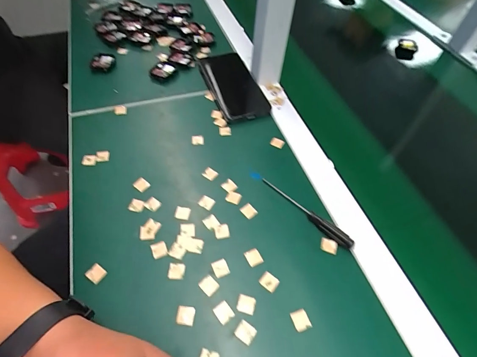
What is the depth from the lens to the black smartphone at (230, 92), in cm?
49.6
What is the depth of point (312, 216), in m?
0.355
